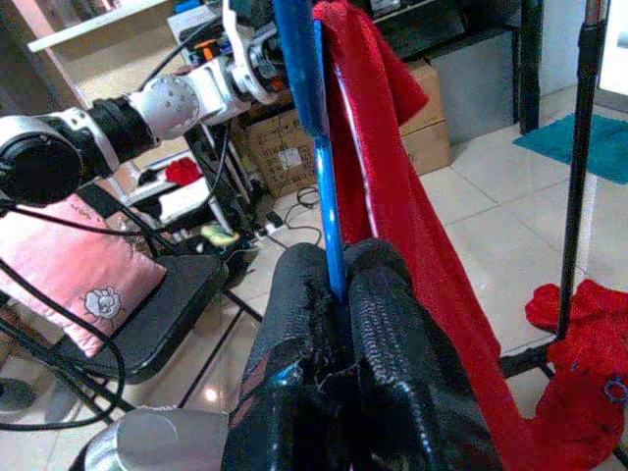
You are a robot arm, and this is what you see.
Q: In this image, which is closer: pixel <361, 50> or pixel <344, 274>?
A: I'd say pixel <344, 274>.
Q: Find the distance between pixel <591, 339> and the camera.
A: The camera is 0.866 meters from pixel <591, 339>.
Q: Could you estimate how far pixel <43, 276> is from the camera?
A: Close to 0.811 meters.
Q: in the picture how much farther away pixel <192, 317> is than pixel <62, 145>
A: 0.546 meters behind.
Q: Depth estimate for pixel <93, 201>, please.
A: 0.976 meters, roughly.
